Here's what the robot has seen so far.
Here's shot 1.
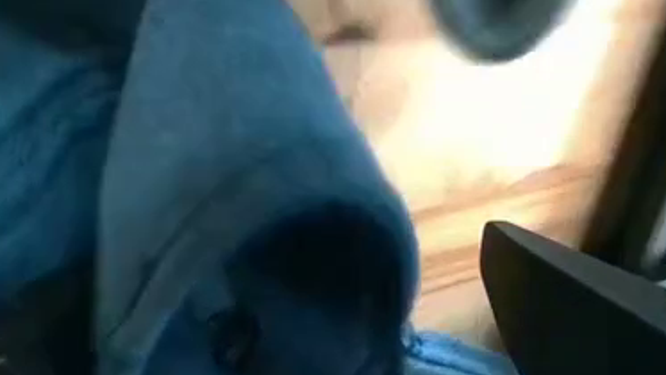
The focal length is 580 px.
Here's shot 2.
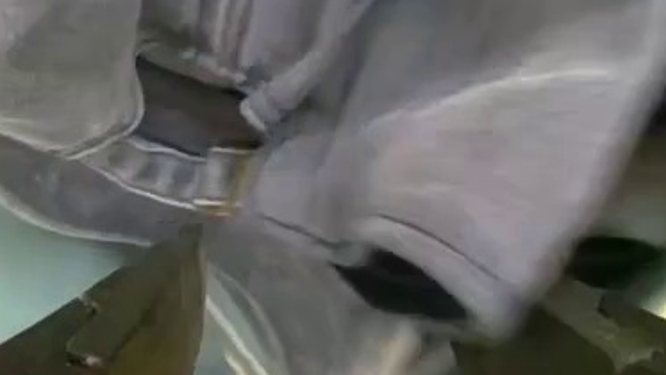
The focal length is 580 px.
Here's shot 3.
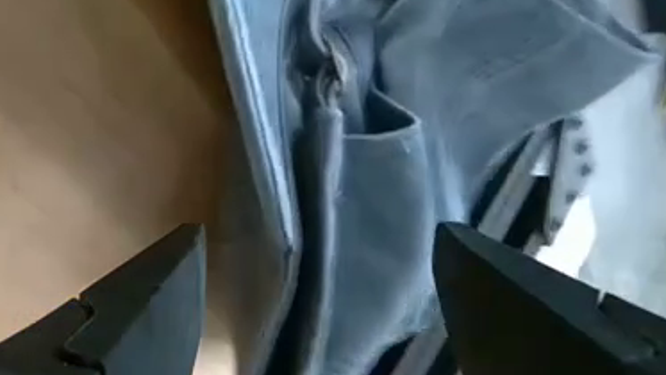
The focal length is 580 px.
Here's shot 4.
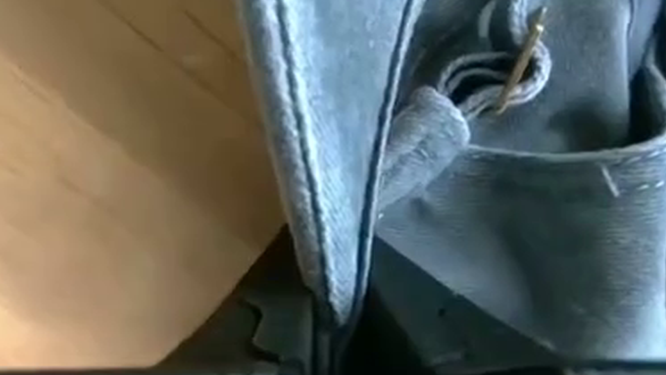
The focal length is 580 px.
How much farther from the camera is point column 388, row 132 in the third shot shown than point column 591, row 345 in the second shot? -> 11.5 centimetres
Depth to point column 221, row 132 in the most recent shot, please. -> approx. 9.6 centimetres
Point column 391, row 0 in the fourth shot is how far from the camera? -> approx. 8.6 centimetres
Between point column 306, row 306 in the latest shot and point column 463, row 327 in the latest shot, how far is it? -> approx. 1.8 centimetres
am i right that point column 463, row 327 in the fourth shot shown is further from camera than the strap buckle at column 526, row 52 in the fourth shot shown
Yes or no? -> no
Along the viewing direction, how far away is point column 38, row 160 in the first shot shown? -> approx. 8.8 centimetres
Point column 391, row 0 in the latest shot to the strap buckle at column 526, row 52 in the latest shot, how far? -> approx. 2.8 centimetres
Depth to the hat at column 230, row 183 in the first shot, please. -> approx. 7.9 centimetres
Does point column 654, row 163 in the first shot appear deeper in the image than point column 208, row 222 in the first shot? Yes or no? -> yes
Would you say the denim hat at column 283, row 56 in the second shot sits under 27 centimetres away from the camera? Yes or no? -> yes
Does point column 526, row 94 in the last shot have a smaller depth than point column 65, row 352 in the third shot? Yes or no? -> no
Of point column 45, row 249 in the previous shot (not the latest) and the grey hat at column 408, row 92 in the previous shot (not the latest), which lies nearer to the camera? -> point column 45, row 249 in the previous shot (not the latest)
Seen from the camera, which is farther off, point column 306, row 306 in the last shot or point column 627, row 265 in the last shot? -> point column 627, row 265 in the last shot
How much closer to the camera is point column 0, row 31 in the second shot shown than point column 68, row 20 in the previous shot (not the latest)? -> 3.6 centimetres
